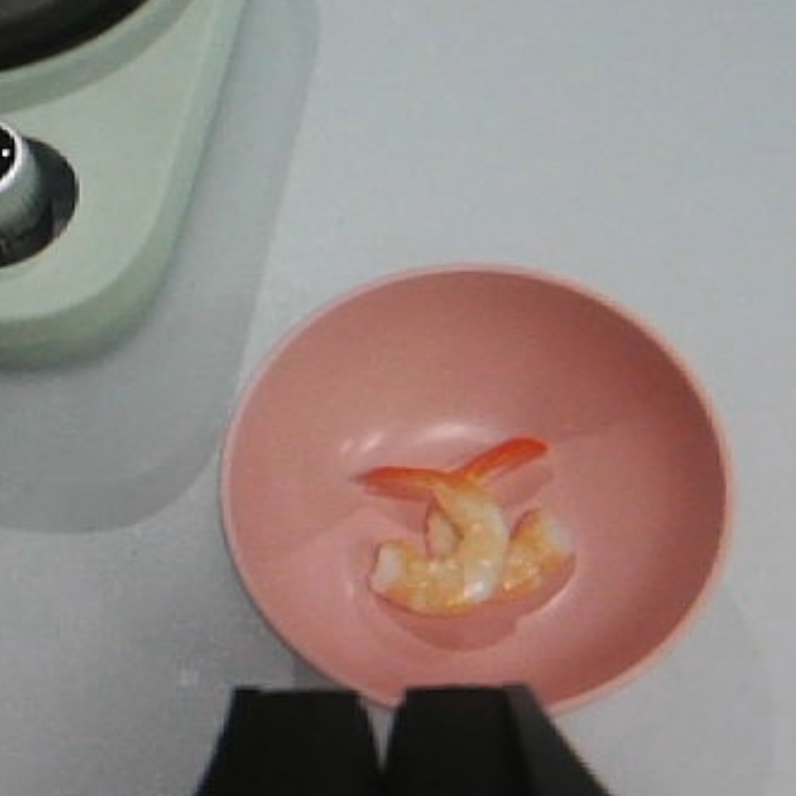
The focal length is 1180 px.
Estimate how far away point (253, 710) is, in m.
0.109
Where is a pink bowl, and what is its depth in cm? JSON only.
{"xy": [424, 366], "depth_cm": 36.2}
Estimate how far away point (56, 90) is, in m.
0.380
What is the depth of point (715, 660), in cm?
34.7
